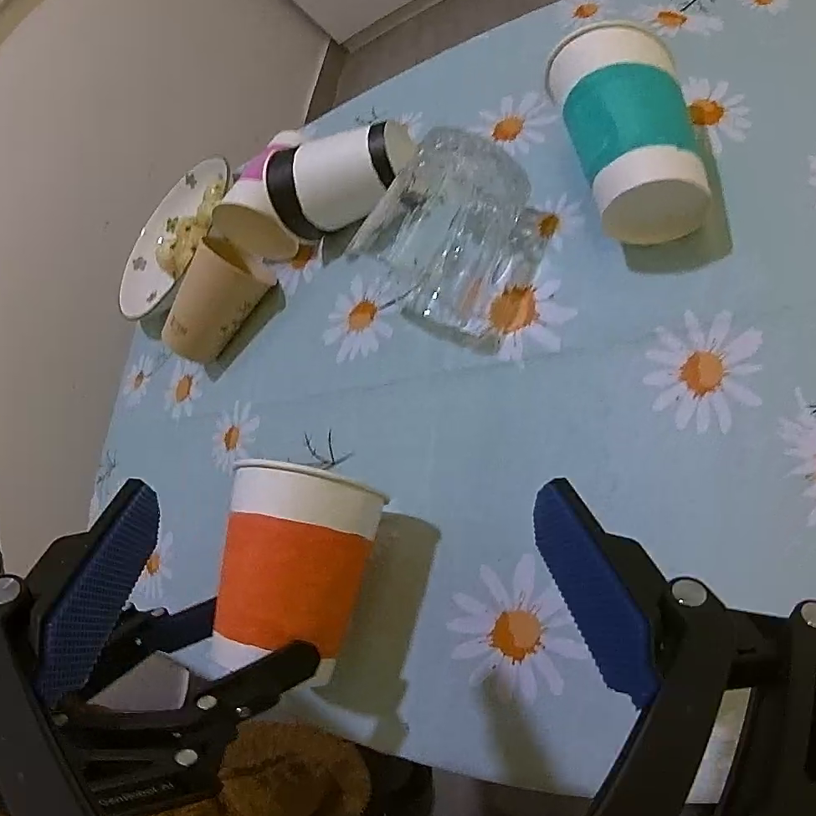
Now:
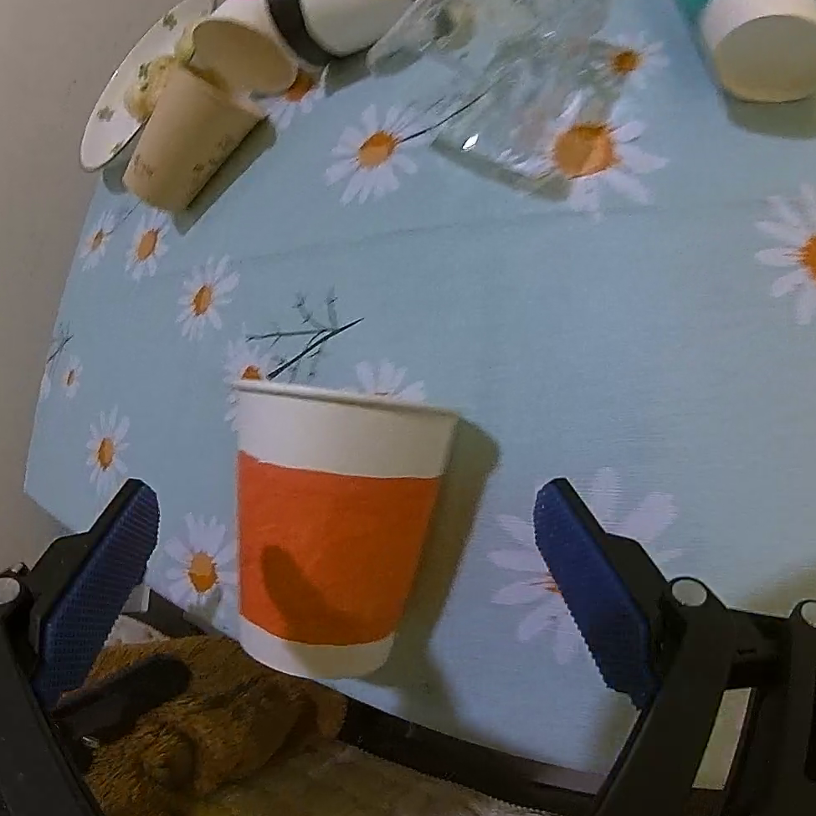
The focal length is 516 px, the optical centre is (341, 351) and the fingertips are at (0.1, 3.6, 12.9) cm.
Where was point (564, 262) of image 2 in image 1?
[496, 403]
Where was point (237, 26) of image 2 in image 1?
[246, 209]
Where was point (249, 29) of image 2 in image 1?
[256, 212]
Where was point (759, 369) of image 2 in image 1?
[644, 469]
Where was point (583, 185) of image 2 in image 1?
[511, 339]
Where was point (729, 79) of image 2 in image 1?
[621, 235]
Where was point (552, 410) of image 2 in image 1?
[488, 516]
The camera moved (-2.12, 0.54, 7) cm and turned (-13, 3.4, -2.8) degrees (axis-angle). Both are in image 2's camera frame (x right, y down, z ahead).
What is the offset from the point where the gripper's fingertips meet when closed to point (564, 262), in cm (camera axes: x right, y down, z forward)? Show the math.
Match in image 1: (496, 403)
Lens distortion: too large to triangulate
Depth ≈ 17.2 cm
Right of the camera ≈ 8.1 cm
Down from the camera ≈ -3.2 cm
From the fingertips = (right, down, depth) − fingertips = (8.1, -3.2, 17.2) − (0.1, 3.6, 12.9) = (8.0, -6.8, 4.3) cm
Would closing now pinch that exact spot? no
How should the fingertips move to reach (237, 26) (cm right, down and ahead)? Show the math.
Match in image 1: (246, 209)
Lens distortion: too large to triangulate
Depth ≈ 25.4 cm
Right of the camera ≈ -6.1 cm
Down from the camera ≈ -19.1 cm
From the fingertips = (right, down, depth) − fingertips = (-6.1, -19.1, 25.4) − (0.1, 3.6, 12.9) = (-6.2, -22.7, 12.5) cm
Would closing now pinch that exact spot? no
